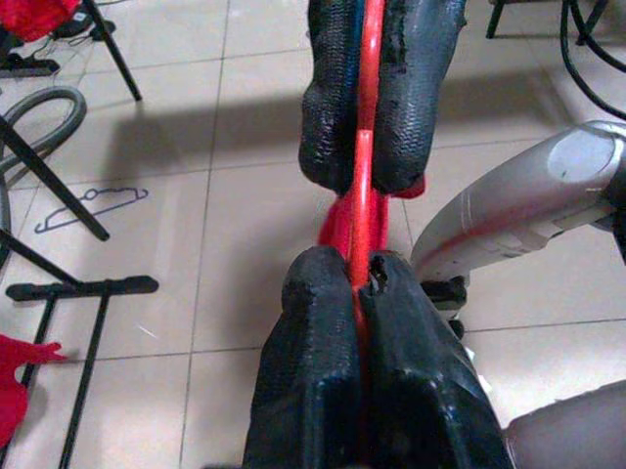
I need to know if the spot at column 327, row 33 is closer than 2 inches to the camera.
Answer: no
Give the depth of the spot at column 51, row 63 relative to the camera. (Unit: inches)
Answer: around 54.5 inches
Would the spot at column 71, row 275 be more than 70 inches from the camera in this shot?
Answer: no
Find the distance between the spot at column 375, row 367 and the spot at column 309, row 98. (Unit: inches)
Answer: around 2.7 inches
The spot at column 242, row 271: more than 20 inches from the lens or not?
Answer: yes
quick q: the spot at column 234, row 209 under 26 inches from the cam?
Answer: no
From where this photo was taken, how far away is the spot at column 375, row 367? (Unit: inches)
Answer: around 2.5 inches
